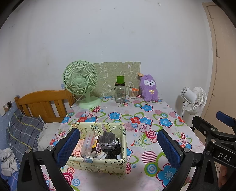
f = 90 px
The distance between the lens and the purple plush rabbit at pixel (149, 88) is 66.4 cm.
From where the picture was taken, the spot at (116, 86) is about 62.7 cm away.
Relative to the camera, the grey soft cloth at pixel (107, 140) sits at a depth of 23.5 cm.
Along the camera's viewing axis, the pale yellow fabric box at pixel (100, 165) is 19.0 cm out.
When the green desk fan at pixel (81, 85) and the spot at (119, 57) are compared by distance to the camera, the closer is the green desk fan at pixel (81, 85).
